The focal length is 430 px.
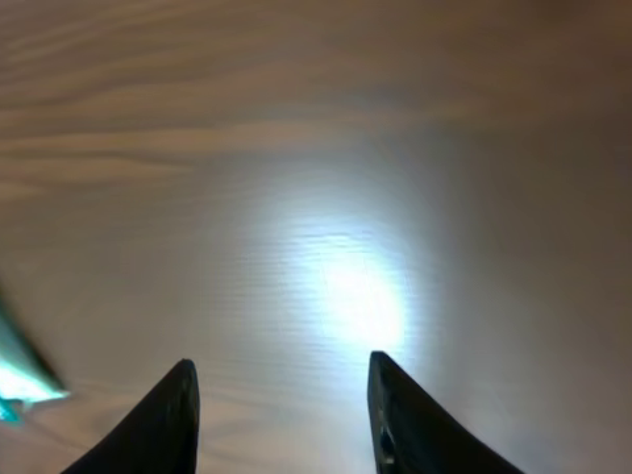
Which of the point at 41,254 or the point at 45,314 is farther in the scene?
the point at 45,314

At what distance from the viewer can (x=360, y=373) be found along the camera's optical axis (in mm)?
269

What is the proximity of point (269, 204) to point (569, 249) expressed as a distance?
14.7cm

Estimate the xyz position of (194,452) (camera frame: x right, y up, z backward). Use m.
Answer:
(-0.025, -0.044, -0.084)

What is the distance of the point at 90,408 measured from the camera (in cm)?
36.0

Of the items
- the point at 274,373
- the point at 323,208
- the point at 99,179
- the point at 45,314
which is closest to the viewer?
the point at 323,208

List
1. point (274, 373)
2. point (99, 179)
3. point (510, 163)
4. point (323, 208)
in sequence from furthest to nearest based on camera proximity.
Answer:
point (274, 373)
point (99, 179)
point (323, 208)
point (510, 163)

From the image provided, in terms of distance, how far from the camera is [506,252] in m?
0.22

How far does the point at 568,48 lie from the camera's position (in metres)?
0.17

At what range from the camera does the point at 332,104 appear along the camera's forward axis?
204mm

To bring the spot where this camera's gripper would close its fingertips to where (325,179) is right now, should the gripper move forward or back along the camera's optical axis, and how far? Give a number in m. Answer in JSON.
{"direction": "forward", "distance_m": 0.126}

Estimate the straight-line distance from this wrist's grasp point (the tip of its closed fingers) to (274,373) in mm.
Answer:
201

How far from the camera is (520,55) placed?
7.07 inches

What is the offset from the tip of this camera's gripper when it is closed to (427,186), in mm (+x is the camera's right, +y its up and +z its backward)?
(62, 59, -116)

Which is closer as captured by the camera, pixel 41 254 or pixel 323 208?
pixel 323 208

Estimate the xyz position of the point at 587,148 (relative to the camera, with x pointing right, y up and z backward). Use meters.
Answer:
(0.113, 0.037, -0.189)

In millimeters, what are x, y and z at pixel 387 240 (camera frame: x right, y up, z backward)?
(37, -2, -227)

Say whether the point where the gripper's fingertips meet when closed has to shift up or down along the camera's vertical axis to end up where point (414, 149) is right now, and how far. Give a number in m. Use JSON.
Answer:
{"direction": "up", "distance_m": 0.075}

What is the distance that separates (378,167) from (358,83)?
0.04 m

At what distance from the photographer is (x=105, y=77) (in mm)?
223

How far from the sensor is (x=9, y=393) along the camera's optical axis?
34.8 cm

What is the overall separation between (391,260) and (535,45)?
0.11 meters

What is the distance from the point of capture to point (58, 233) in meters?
0.28

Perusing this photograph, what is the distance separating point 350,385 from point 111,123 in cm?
21.6

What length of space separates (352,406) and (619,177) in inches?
7.62

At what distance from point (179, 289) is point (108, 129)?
109 mm

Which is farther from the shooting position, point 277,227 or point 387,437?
point 277,227
